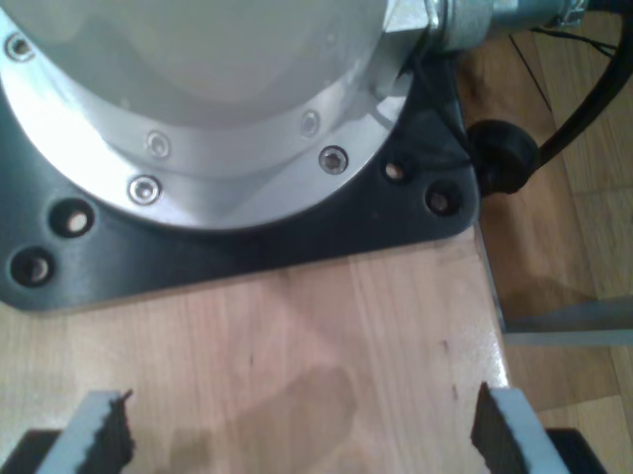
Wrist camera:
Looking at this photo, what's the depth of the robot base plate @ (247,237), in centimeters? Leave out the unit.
16.6
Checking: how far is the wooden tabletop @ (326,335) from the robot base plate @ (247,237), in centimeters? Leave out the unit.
4.3
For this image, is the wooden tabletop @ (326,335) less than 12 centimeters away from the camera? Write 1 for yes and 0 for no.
0
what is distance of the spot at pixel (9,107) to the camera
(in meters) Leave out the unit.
0.173
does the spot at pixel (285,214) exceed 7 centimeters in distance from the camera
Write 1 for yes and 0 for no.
1
